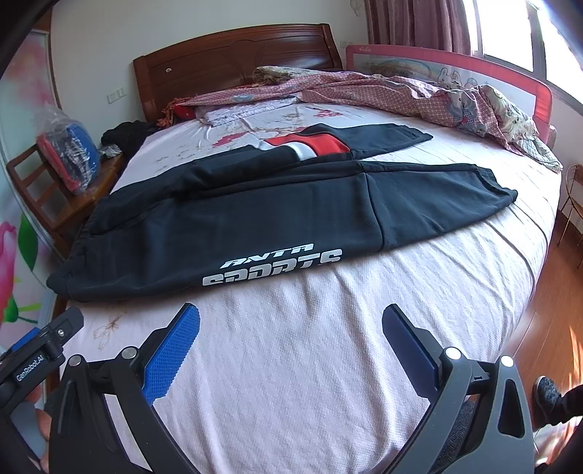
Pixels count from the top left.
Taking 0.4 metres as the threshold, is the spot at pixel 275,136 beyond it from the camera?
Answer: yep
Taking 0.3 metres as the threshold, is the spot at pixel 230,294 beyond it from the camera?
Answer: nope
Taking 0.7 metres as the threshold, is the spot at pixel 243,66 beyond it from the camera?
Answer: yep
